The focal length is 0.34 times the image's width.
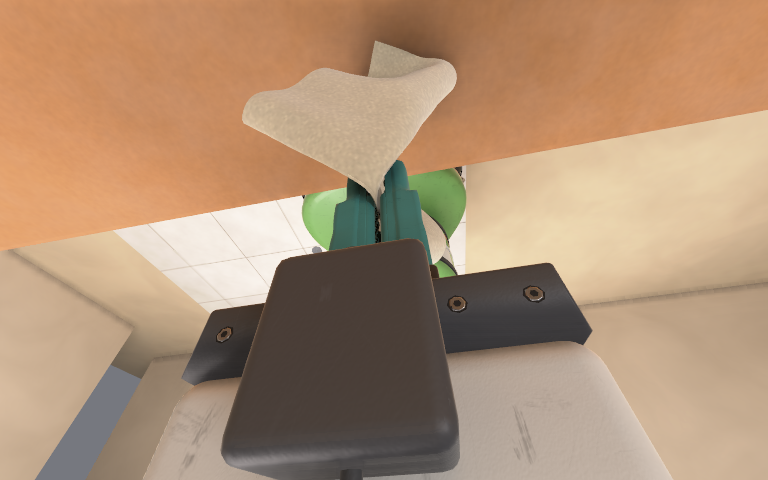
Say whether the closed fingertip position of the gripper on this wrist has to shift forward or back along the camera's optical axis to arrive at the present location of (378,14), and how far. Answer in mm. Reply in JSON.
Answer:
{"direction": "forward", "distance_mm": 36}

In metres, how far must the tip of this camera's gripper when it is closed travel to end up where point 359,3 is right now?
0.131

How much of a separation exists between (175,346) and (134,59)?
2.425 m

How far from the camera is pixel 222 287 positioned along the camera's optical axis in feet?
5.147

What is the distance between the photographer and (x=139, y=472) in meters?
1.611

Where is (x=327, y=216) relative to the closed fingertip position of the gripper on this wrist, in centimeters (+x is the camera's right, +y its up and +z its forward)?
(-18.0, 4.6, 75.7)

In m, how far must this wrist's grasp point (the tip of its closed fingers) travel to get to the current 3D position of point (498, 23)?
0.151

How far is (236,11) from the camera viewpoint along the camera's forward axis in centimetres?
18.8

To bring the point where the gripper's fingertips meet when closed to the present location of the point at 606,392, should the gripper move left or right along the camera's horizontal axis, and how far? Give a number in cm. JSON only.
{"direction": "right", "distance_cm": 4.1}

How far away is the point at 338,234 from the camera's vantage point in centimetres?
11.1

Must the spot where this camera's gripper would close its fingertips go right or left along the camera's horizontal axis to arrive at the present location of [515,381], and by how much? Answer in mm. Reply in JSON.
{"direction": "right", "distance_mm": 27}

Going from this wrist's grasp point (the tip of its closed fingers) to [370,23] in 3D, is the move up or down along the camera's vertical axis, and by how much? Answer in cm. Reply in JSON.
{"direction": "up", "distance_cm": 11.9}

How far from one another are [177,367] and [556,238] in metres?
2.594

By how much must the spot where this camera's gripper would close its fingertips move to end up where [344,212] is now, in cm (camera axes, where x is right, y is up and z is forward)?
(-1.5, -1.8, -3.6)

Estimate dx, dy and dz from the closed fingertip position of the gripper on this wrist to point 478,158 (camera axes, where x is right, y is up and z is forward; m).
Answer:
(0.091, 0.047, 0.112)

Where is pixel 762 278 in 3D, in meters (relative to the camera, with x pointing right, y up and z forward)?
(2.211, -0.225, 1.658)

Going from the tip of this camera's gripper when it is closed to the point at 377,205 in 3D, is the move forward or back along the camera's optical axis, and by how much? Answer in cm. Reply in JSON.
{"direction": "back", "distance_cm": 3.4}

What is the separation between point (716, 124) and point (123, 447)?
330.5 centimetres

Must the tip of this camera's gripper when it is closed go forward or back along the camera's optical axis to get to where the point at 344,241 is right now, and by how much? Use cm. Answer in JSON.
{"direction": "back", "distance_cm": 4.9}

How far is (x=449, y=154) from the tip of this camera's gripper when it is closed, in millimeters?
135
